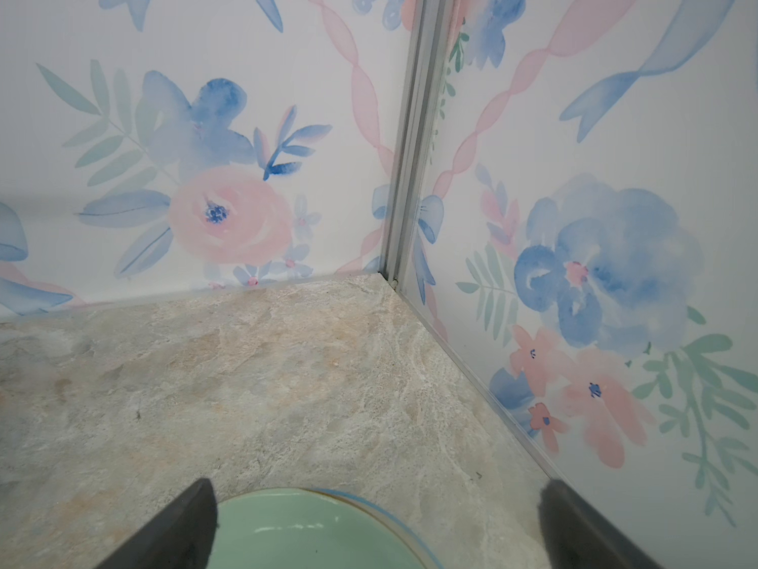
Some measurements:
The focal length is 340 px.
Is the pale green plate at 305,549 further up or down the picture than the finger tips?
down
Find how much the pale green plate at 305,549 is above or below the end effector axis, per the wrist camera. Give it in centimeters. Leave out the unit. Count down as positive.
14.4
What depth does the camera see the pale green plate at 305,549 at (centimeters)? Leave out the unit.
22.0
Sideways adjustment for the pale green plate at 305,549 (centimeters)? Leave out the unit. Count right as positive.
-4.5
